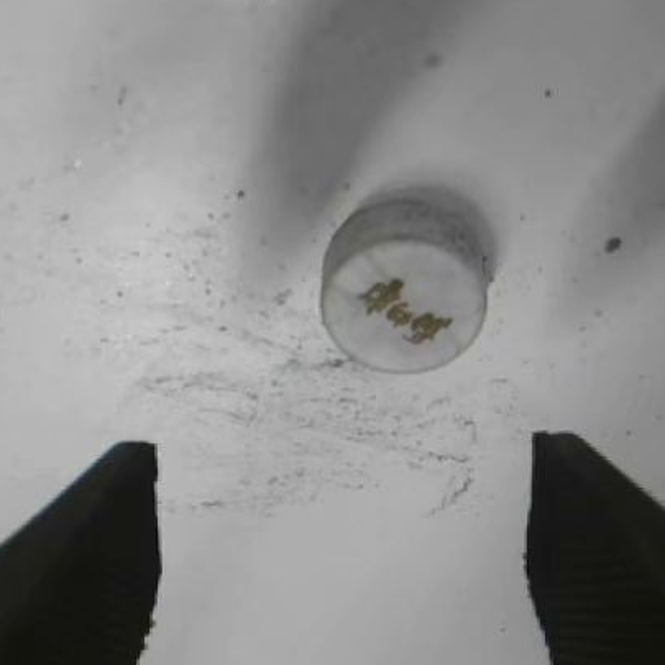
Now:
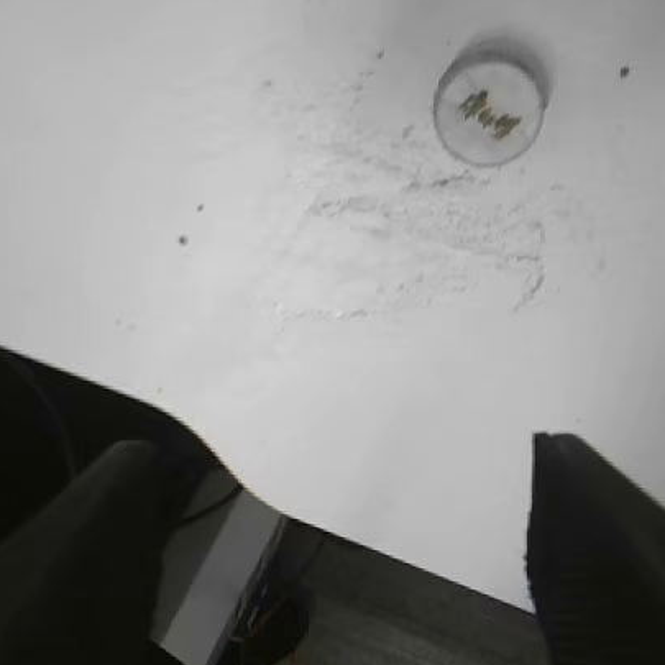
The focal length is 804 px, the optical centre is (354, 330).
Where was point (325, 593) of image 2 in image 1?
hidden
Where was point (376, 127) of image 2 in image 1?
[236, 288]
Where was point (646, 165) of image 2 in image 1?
[627, 365]
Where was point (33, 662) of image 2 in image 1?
on the gripper
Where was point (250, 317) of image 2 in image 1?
hidden
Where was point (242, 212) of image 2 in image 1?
[35, 380]
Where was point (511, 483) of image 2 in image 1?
out of view
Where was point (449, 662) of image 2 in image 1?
hidden
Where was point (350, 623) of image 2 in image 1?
hidden
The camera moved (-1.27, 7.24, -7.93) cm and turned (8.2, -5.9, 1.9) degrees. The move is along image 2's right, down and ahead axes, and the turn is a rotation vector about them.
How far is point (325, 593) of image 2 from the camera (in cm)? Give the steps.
Match in image 1: hidden, so can't triangulate
Depth by eye ≈ 118.6 cm
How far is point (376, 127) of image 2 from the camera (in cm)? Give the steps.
Match in image 1: (236, 288)
Lens distortion: small
Without the rotation = (236, 288) rotated by (-8.2, 5.9, -1.9) degrees = (320, 406)
Shift in y = 406 - 127 = 279 px
Pixels from centre = 406 - 330 = 76 px
Depth = (focal length * move down - pixels from centre * move ahead) / shift = (804 * 7.24 - 76 * (-7.93)) / 279 = (5820.96 - (-602.68)) / 279 = 6423.64 / 279 = 23.0 cm
